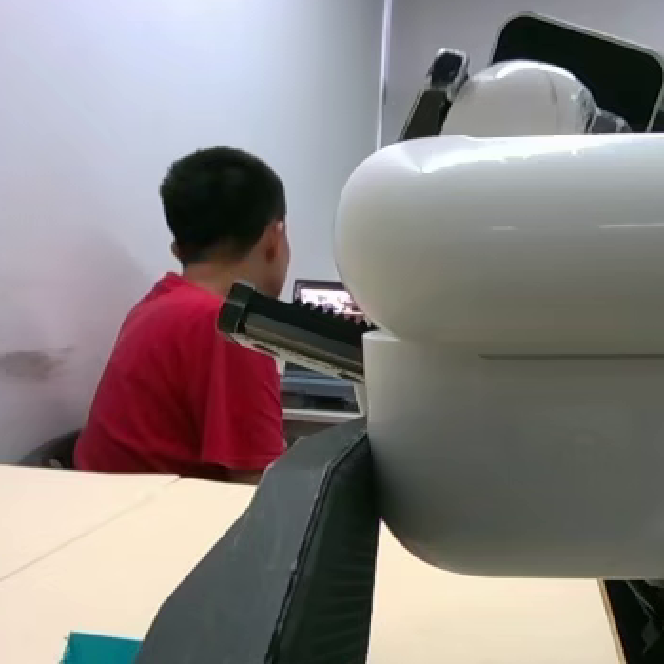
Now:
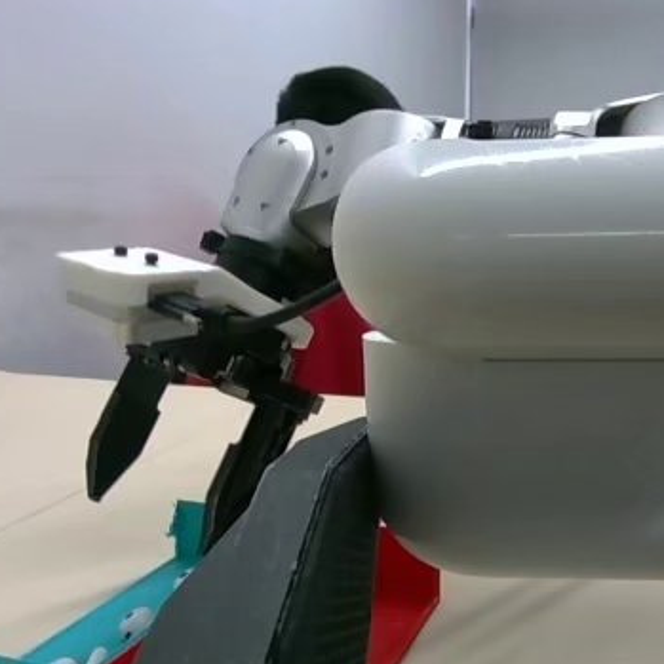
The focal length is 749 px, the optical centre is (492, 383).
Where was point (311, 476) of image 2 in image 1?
on the gripper
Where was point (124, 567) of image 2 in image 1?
out of view
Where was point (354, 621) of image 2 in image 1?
on the gripper
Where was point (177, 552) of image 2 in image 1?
out of view
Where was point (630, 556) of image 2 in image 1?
on the gripper
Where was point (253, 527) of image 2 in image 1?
on the gripper
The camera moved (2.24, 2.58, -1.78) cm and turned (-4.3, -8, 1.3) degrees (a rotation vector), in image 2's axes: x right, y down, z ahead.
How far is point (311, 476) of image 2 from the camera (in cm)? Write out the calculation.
In image 1: it moves with the camera, so can't triangulate
Depth ~ 8.1 cm
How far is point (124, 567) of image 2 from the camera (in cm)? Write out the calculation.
In image 1: out of view, so can't triangulate
Depth ~ 36.8 cm
